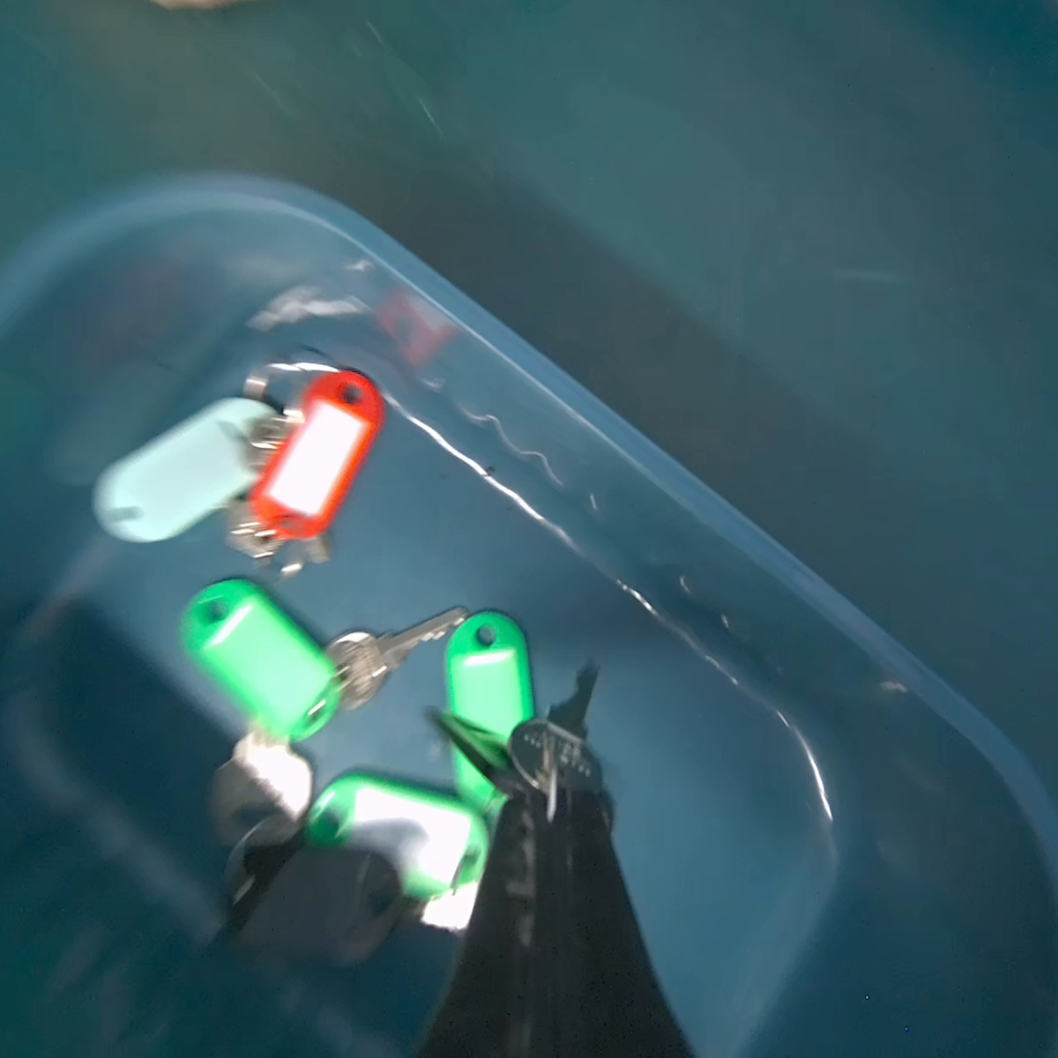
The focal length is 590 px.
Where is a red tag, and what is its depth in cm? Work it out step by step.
Location: (297, 497)
Edge pixels: (277, 536), (361, 375)
Size in the image = sqrt((361 - 277)^2 + (536 - 375)^2) = 182 px
Physical size: about 5.0 cm
Depth = focal length * physical size / size in the image = 590 * 5.0 / 182 = 16.2 cm
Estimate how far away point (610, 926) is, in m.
0.07
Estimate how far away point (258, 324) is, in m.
0.16
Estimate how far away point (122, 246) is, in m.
0.11
